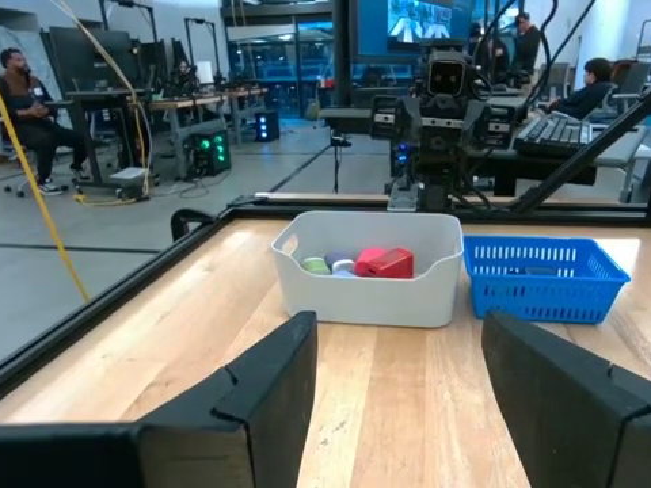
How far off is the point at (168, 155) from whoever took this picture in cm? Digits only.
474.8
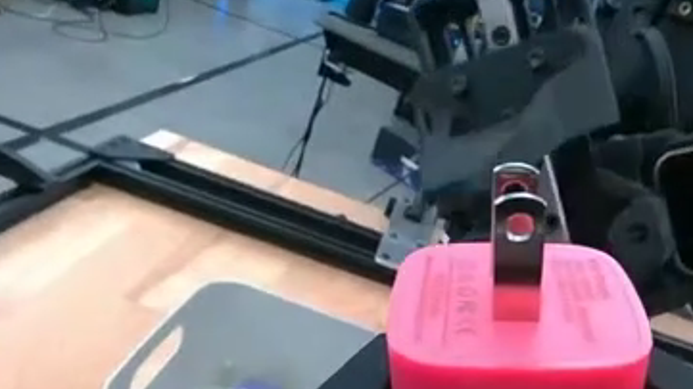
How far off is the point at (48, 244) from whoever took this picture in cm? Digits only.
52.6
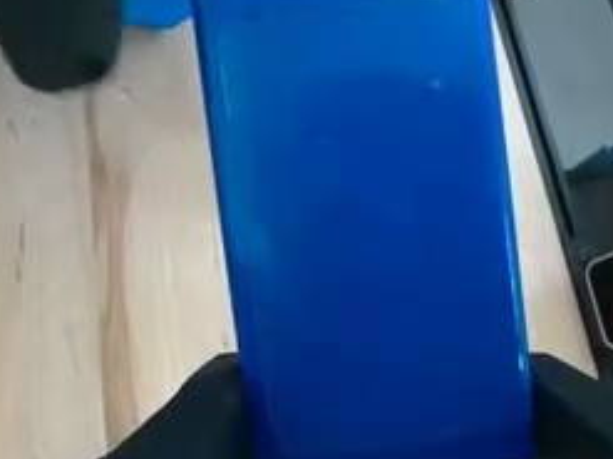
How far off is the point at (569, 450) from whoever took this picture in cm? Digits only.
8.4
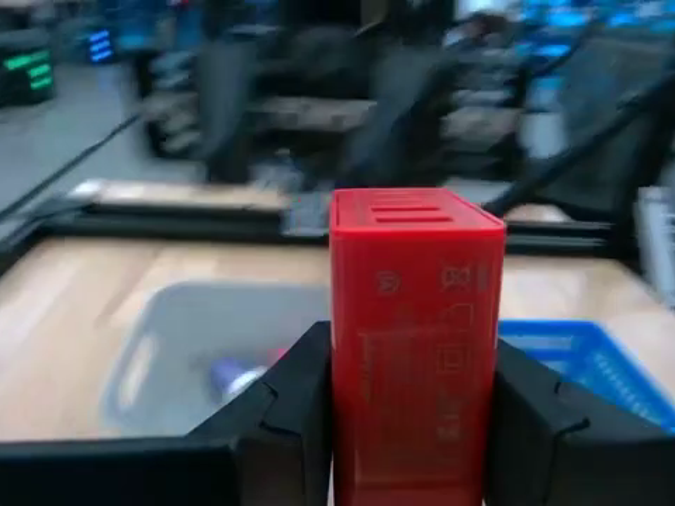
How far off is the point at (370, 442) from whoever took this picture in cm? Digits only.
7.6
